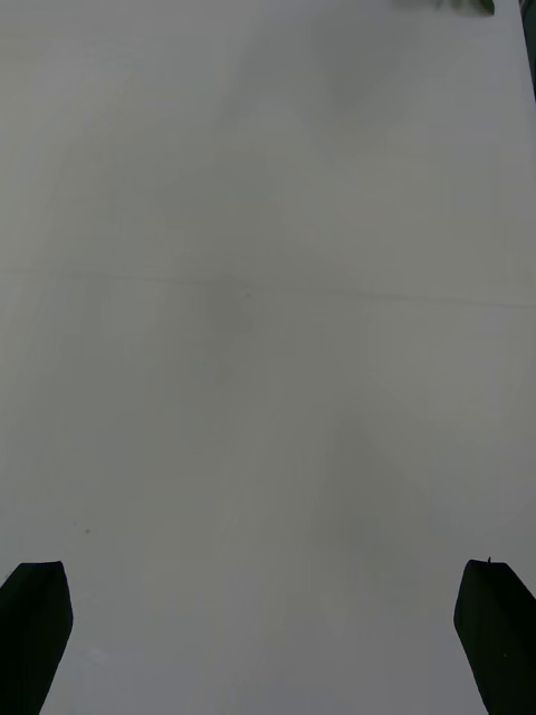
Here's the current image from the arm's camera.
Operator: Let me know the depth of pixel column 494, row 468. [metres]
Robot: 0.253 metres
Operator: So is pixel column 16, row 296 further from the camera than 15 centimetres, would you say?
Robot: yes
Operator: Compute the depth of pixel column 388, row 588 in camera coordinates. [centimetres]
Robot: 23.3 centimetres
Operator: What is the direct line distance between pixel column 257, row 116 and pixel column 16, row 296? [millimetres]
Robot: 238 millimetres
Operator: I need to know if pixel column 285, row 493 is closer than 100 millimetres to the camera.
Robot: no
